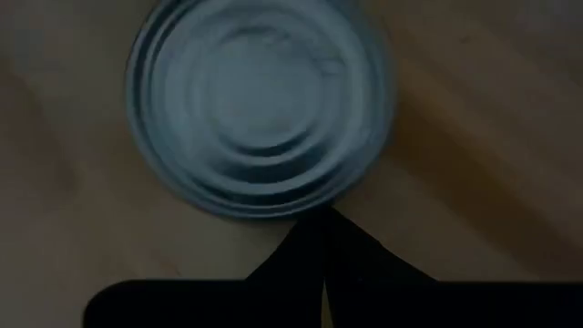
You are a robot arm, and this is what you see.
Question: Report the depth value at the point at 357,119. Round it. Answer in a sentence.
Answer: Relative to the camera, the point at 357,119 sits at a depth of 10 cm.

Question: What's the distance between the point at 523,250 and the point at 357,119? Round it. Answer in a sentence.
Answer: The distance separating the point at 523,250 and the point at 357,119 is roughly 8 cm.

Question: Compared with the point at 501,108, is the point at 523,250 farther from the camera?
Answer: no

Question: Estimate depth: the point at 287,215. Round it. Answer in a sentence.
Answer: Seen from the camera, the point at 287,215 lies at a depth of 10 cm.

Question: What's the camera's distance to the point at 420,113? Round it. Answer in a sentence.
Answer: The distance between the lens and the point at 420,113 is 13 cm.

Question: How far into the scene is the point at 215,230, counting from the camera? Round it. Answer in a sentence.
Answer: Relative to the camera, the point at 215,230 sits at a depth of 12 cm.

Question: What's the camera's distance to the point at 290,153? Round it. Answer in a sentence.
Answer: From where the picture was taken, the point at 290,153 is about 10 cm away.

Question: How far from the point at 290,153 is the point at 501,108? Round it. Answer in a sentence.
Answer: The actual distance between the point at 501,108 and the point at 290,153 is close to 10 cm.

